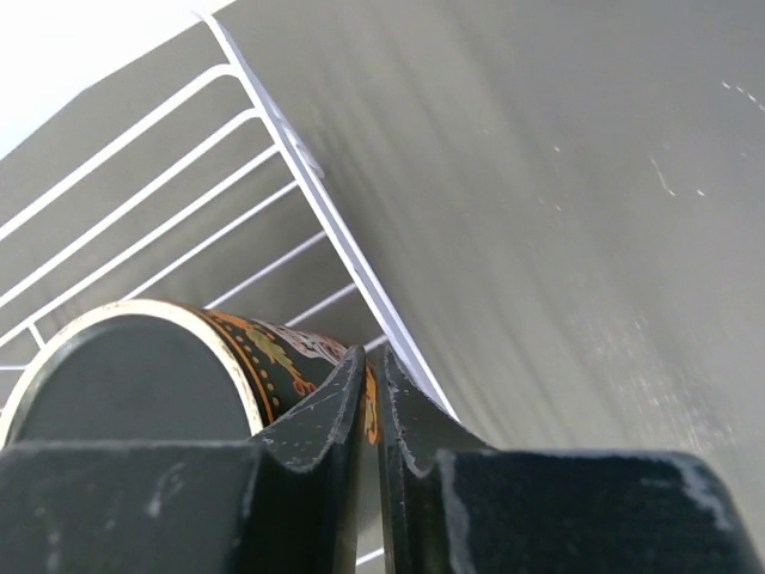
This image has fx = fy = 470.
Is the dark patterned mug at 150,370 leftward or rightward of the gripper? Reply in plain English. For alignment with the dark patterned mug at 150,370, the direction of travel is left.
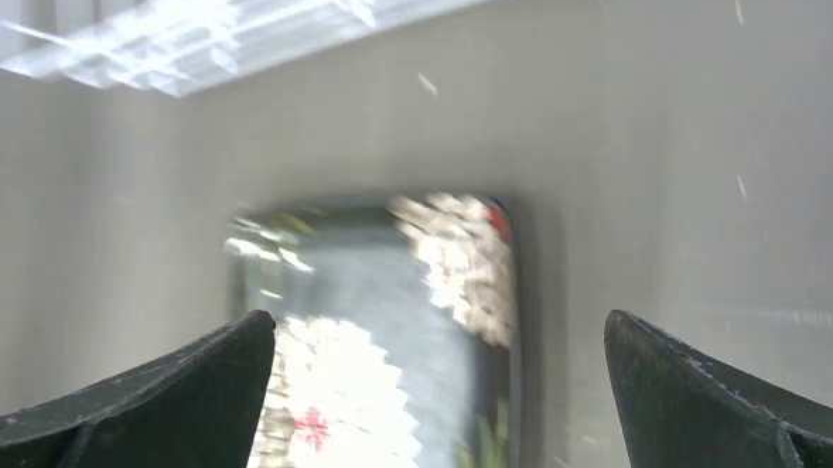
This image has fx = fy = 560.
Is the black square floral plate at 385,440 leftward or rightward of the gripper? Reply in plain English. For alignment with the black square floral plate at 385,440, the direction of travel is left.
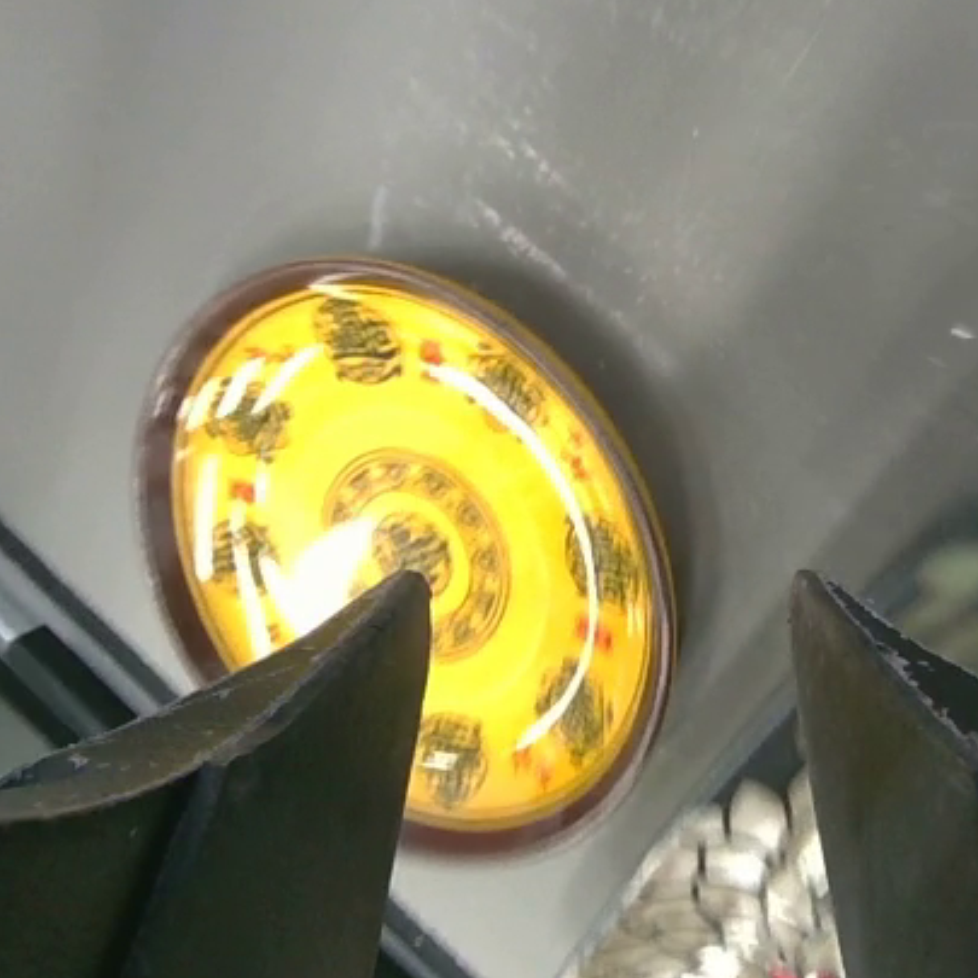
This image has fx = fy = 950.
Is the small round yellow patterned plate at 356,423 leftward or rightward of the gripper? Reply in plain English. For alignment with the small round yellow patterned plate at 356,423, the direction of travel is left.
